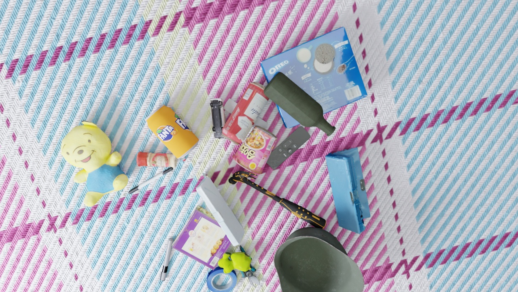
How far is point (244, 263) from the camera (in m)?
1.136
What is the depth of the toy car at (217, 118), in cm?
102.8
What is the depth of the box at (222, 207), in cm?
103.6
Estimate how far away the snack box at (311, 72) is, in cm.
100.2
